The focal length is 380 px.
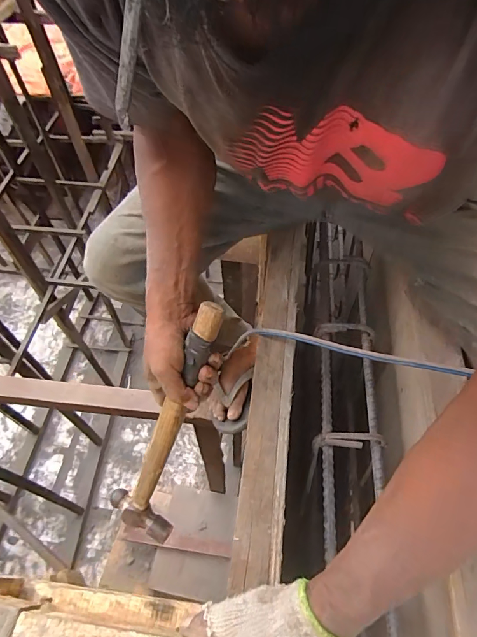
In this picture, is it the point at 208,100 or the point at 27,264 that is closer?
the point at 208,100

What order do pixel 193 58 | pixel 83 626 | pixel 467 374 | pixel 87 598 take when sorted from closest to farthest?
pixel 193 58, pixel 83 626, pixel 467 374, pixel 87 598

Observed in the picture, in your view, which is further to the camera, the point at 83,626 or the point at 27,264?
the point at 27,264

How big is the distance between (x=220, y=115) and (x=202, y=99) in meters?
0.016

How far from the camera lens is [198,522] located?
5.263ft

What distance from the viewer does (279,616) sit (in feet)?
0.942

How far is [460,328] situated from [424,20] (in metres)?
0.355

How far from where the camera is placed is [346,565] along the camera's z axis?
0.933 feet

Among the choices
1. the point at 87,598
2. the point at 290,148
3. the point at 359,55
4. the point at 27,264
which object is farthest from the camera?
the point at 27,264

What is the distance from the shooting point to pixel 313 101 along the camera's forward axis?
9.03 inches

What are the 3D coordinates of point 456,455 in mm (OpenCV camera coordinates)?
(149, 94, 260)

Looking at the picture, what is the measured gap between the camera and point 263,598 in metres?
0.302

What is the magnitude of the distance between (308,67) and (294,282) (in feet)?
1.111

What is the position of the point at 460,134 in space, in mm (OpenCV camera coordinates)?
(121, -100, 207)

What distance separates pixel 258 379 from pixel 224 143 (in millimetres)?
258

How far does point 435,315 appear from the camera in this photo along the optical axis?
46.7cm

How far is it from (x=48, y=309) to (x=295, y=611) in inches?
105.23

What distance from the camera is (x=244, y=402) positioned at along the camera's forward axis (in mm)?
812

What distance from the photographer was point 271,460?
1.294 feet

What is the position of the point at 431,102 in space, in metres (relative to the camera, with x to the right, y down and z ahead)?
(0.101, -0.113, 0.198)

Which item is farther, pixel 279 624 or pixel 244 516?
pixel 244 516

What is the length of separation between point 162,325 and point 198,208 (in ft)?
0.474

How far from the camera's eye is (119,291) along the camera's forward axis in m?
0.574
